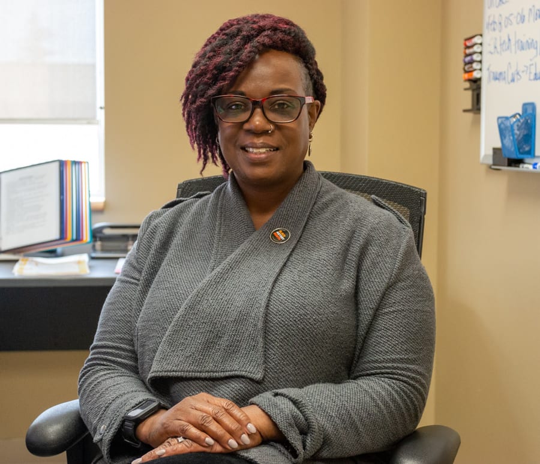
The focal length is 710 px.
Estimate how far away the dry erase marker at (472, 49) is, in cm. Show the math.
Edge pixels: (462, 51), (482, 47)
Physical span across the line of sight ≈ 5.2 cm
Apparent span = √((482 - 462)² + (51 - 47)²) = 20 px
Depth = focal length × physical span / apparent span = 710 × 5.2 / 20 = 184.6 cm
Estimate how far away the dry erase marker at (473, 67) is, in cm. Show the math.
Edge pixels: (462, 68), (481, 65)
Physical span across the line of sight ≈ 5.1 cm
Apparent span = √((481 - 462)² + (68 - 65)²) = 19 px
Depth = focal length × physical span / apparent span = 710 × 5.1 / 19 = 190.6 cm
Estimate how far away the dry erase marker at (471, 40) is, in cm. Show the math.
Edge pixels: (463, 42), (482, 38)
Physical span across the line of sight ≈ 5.3 cm
Apparent span = √((482 - 463)² + (42 - 38)²) = 19 px
Depth = focal length × physical span / apparent span = 710 × 5.3 / 19 = 198.1 cm
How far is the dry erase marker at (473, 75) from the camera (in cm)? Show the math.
Edge pixels: (462, 78), (481, 74)
Physical span across the line of sight ≈ 5.3 cm
Apparent span = √((481 - 462)² + (78 - 74)²) = 19 px
Depth = focal length × physical span / apparent span = 710 × 5.3 / 19 = 198.1 cm
